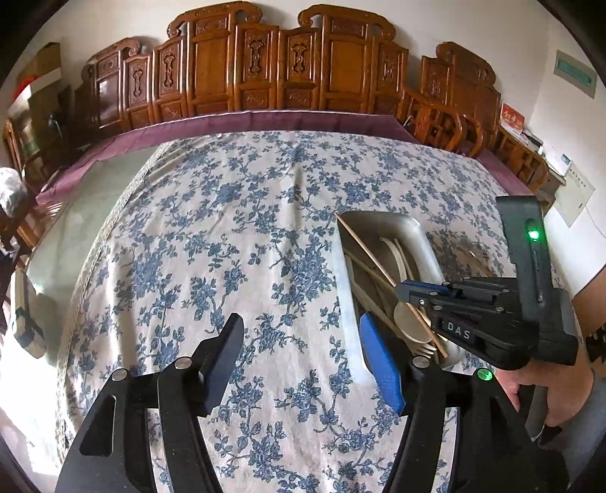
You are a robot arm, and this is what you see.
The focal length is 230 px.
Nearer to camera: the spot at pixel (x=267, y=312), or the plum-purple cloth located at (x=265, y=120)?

The spot at pixel (x=267, y=312)

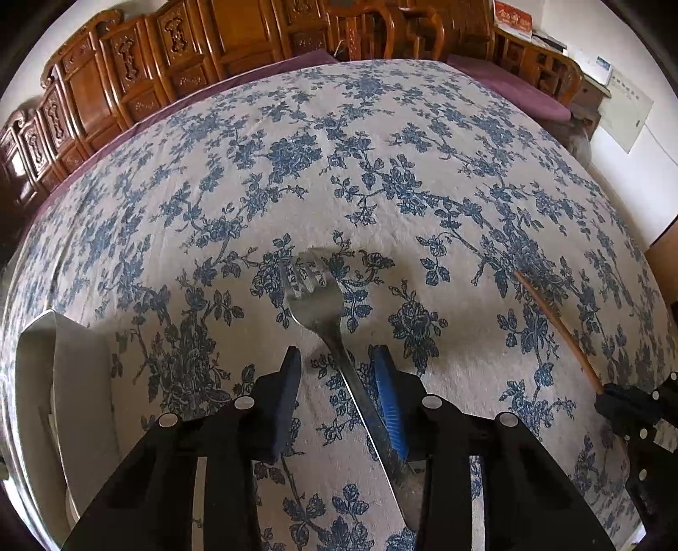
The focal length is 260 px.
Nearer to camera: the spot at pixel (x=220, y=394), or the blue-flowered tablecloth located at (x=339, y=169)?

The spot at pixel (x=220, y=394)

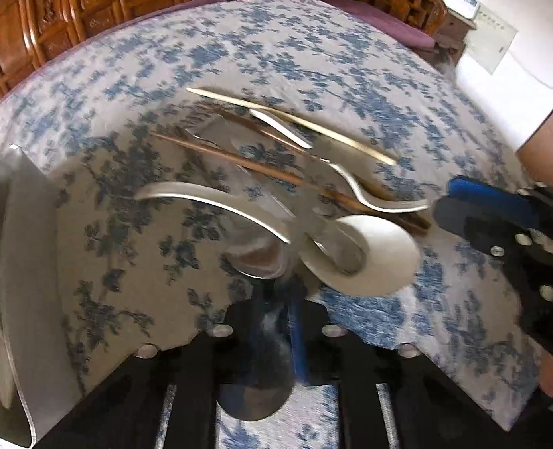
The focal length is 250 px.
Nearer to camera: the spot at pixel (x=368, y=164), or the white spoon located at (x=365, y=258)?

The white spoon located at (x=365, y=258)

